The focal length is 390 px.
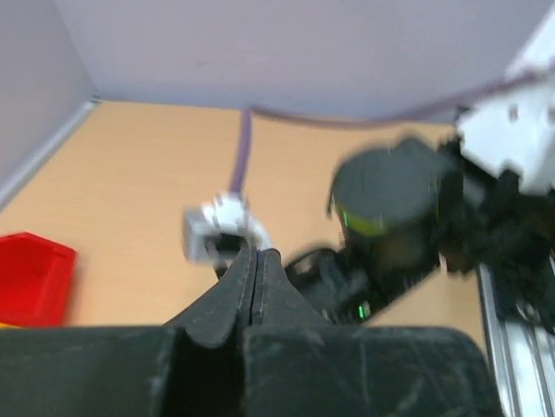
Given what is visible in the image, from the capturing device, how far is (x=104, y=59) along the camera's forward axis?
0.788 metres

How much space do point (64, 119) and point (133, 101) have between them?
16.0 cm

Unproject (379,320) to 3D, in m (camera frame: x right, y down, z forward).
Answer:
(0.122, 0.134, 0.458)

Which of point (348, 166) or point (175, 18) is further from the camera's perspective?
point (175, 18)

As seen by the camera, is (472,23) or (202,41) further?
(202,41)

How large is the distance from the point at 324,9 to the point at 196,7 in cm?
22.3

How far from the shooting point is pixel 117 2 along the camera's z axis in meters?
0.693

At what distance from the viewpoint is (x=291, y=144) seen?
27.48 inches

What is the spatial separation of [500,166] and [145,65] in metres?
0.716

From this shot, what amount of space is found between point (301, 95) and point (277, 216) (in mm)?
283

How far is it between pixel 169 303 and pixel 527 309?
432 mm

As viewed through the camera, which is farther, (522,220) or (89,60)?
(89,60)

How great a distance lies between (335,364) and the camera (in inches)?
1.22

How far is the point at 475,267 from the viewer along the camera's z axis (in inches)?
10.65

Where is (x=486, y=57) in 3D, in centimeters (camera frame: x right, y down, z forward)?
(33.3, -24.0, 61.2)

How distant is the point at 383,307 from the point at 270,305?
204 mm

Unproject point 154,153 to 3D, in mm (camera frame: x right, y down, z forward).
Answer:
(-225, -100, 704)

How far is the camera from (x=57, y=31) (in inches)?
27.15

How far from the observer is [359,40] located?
0.640 meters

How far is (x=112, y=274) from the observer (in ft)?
1.725

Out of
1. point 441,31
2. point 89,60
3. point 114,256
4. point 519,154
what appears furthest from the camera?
point 89,60

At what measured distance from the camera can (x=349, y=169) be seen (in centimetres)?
23.6

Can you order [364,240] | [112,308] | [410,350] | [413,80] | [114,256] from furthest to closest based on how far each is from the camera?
1. [413,80]
2. [114,256]
3. [112,308]
4. [364,240]
5. [410,350]
